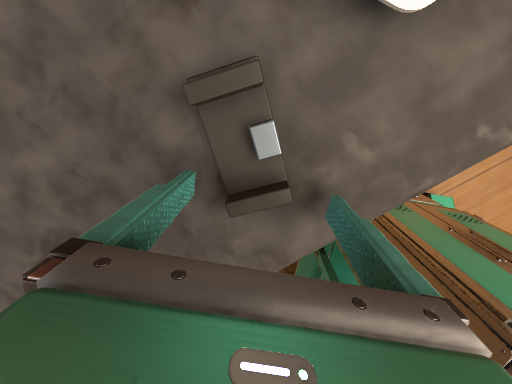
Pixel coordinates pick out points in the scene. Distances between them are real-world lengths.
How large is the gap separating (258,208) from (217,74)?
0.364ft

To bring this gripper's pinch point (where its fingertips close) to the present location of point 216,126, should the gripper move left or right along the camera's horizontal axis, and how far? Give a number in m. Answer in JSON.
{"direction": "left", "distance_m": 0.041}

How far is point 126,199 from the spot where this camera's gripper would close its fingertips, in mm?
145

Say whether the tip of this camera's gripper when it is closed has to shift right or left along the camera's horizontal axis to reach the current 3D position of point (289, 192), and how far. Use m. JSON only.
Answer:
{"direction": "right", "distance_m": 0.023}

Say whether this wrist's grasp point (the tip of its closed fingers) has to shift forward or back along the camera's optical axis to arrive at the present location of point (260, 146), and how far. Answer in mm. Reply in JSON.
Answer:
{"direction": "back", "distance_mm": 25}

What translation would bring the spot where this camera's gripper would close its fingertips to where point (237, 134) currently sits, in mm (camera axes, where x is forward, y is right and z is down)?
(-14, -22, -54)

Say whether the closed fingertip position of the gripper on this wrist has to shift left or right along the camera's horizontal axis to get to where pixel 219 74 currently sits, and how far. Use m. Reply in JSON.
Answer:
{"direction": "left", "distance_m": 0.032}

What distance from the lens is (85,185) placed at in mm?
227

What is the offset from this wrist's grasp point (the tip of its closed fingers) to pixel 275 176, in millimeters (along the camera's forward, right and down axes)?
(-1, 13, -18)

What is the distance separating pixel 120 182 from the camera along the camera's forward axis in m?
0.225

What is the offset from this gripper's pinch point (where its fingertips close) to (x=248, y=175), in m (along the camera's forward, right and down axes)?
(-0.001, -0.013, -0.019)

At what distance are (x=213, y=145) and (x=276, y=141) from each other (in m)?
0.058

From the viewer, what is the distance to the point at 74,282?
0.060 metres

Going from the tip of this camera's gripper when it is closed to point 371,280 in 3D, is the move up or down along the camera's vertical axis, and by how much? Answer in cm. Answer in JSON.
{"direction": "down", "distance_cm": 4.7}

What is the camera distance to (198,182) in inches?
8.75

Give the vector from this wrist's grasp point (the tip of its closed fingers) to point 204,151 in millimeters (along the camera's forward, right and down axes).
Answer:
(2, -56, -42)

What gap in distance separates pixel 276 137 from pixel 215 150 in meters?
0.058

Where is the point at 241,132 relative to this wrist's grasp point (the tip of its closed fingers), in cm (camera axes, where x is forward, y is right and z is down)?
(-1.5, -1.9, -5.6)

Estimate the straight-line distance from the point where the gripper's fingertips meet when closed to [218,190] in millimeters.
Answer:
48

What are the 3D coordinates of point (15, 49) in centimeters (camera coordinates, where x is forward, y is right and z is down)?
(18.5, -20.4, -12.1)
